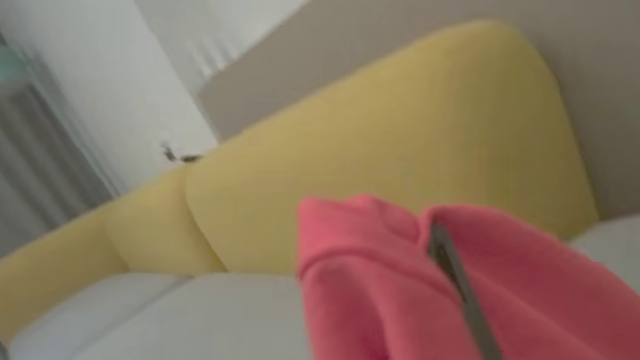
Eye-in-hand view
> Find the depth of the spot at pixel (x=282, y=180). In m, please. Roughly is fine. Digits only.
1.0
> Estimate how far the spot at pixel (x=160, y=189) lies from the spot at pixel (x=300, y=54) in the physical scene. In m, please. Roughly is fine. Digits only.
0.7
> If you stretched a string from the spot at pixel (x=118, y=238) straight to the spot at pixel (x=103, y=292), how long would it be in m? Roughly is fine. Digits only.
0.4
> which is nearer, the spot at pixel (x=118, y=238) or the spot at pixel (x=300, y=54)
spot at pixel (x=300, y=54)
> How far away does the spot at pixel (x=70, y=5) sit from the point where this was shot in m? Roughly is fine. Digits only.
2.2
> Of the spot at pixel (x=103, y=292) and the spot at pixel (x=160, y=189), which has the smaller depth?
spot at pixel (x=160, y=189)
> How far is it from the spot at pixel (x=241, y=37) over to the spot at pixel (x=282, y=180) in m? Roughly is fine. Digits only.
1.1
